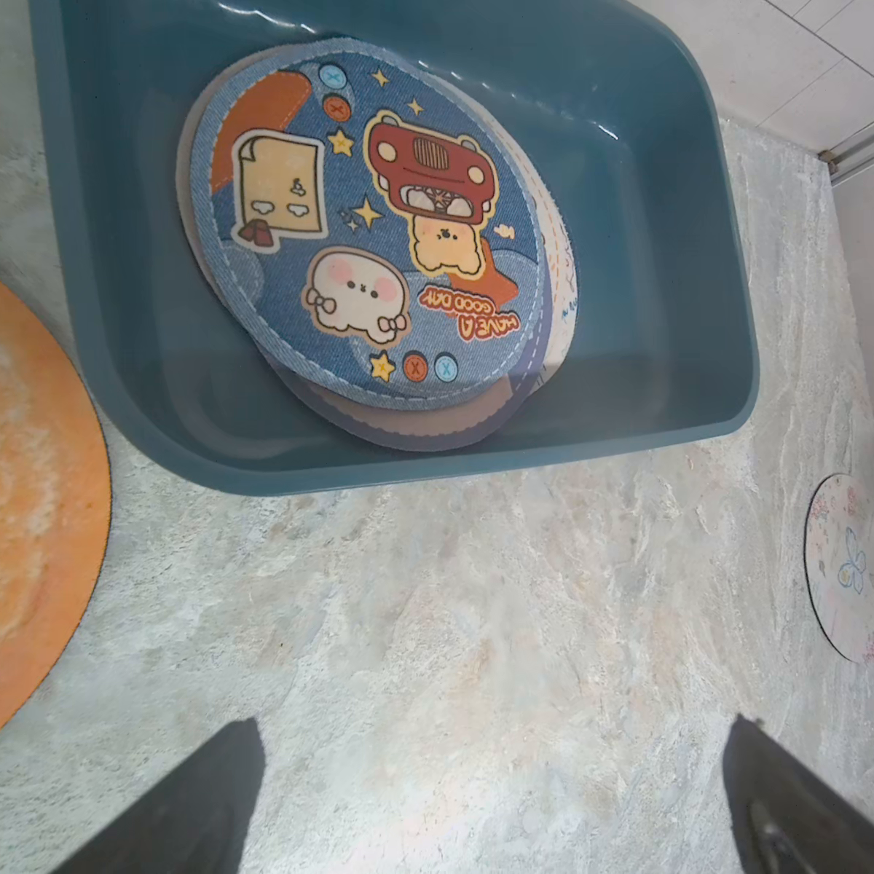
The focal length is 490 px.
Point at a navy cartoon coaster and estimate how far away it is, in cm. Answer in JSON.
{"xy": [365, 234], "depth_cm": 24.0}
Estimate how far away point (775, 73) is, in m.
0.461
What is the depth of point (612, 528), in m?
0.328
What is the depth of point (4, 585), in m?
0.169
